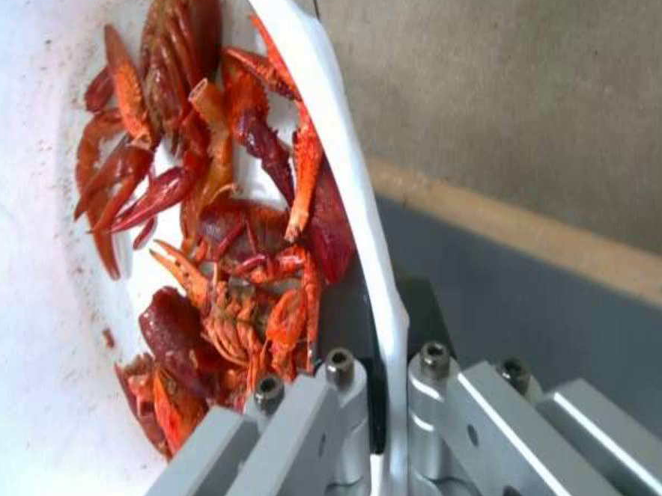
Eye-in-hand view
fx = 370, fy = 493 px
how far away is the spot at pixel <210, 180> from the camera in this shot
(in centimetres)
The depth is 16.2 cm.

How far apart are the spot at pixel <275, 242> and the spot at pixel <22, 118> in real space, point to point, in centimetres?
It comes to 12.4 cm.

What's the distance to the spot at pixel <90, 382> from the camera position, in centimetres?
It's roughly 20.0 cm from the lens.

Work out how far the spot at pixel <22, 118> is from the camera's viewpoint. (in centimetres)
That's 16.6 cm.

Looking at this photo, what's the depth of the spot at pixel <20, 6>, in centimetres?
I'd estimate 14.9 cm.

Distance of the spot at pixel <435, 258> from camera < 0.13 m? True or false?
False.

